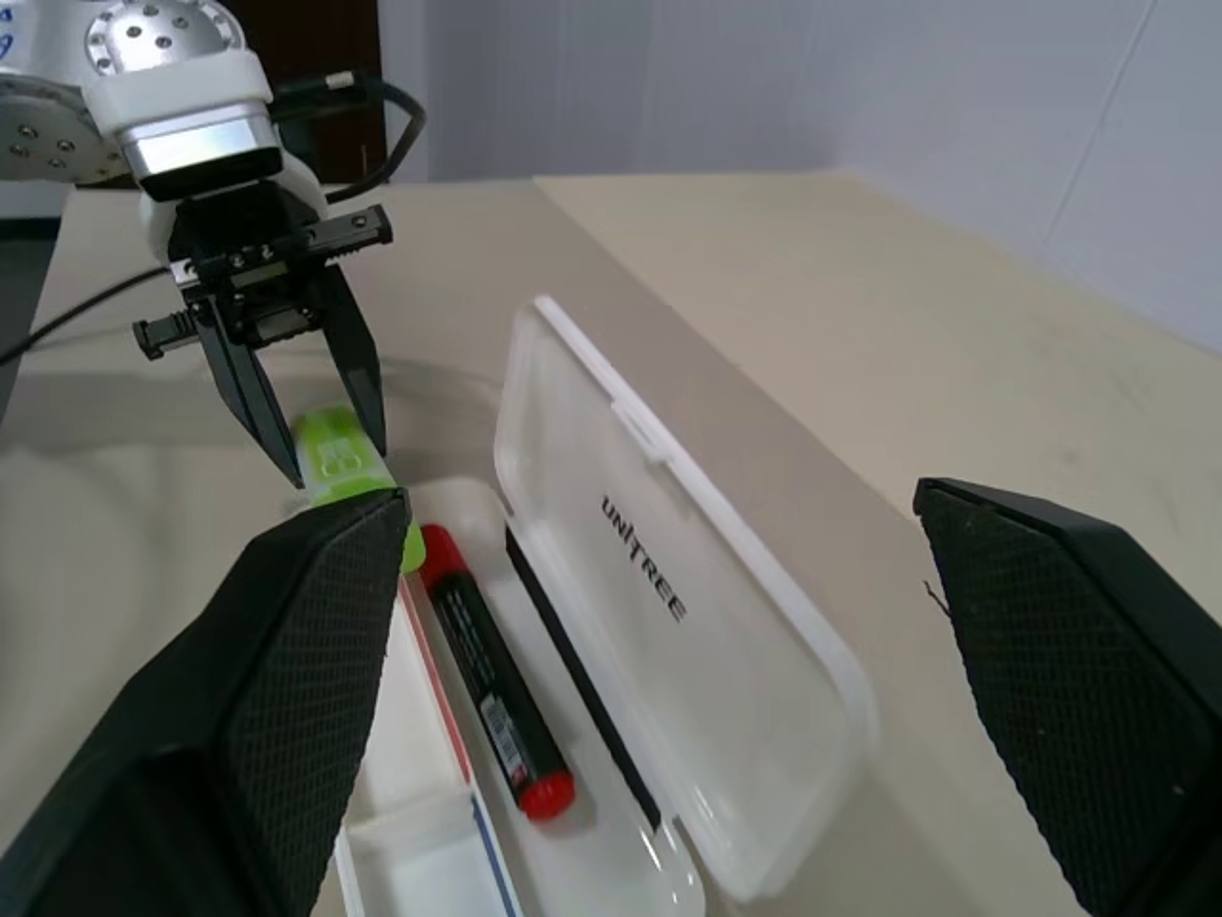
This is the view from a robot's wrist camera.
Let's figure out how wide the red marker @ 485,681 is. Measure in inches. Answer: 0.6
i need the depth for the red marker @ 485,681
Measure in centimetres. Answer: 22.3
